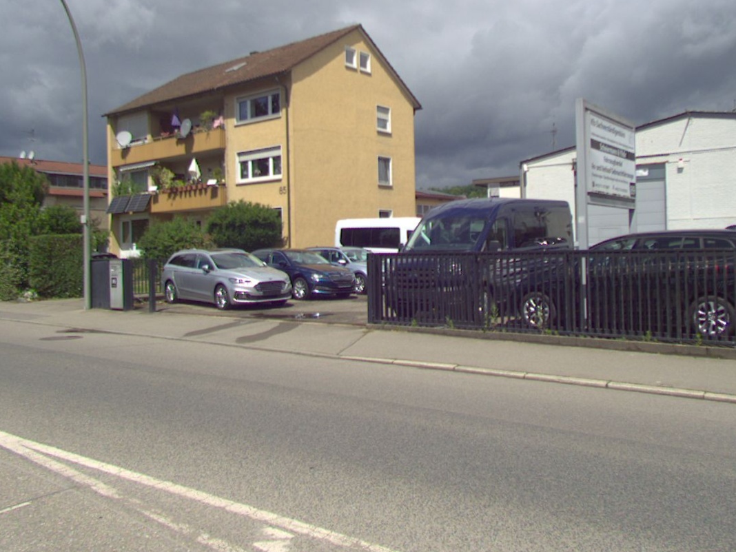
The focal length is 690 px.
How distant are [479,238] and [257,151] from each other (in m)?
20.6

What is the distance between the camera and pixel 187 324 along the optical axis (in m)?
14.7

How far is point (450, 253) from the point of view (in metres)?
11.7

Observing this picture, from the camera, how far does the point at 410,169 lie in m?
37.5

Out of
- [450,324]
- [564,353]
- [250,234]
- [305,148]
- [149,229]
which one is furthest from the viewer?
[149,229]

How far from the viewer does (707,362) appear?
863cm

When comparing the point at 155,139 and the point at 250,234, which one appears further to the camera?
the point at 155,139

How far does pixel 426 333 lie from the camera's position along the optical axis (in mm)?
11786

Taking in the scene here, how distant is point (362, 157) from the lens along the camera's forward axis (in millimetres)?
34147

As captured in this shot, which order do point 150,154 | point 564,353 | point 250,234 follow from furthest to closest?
1. point 150,154
2. point 250,234
3. point 564,353

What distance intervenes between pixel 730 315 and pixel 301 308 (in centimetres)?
1040

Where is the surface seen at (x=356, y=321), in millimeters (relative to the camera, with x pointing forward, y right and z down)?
(13783, -232, 876)

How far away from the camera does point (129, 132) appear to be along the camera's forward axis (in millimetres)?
38239

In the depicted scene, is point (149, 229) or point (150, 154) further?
point (150, 154)

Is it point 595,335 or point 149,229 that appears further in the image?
point 149,229

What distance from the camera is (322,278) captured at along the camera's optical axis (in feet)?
63.1

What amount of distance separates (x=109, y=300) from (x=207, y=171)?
1884 centimetres

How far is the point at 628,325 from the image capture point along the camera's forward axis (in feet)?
32.4

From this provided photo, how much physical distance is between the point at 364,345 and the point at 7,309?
13637mm

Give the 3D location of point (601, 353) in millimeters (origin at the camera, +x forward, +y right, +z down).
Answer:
(9481, 3178, 1028)

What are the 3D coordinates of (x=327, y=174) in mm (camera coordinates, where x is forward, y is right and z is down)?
(32087, -1902, -4667)

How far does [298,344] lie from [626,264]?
5.30 m

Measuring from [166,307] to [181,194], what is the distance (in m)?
17.7
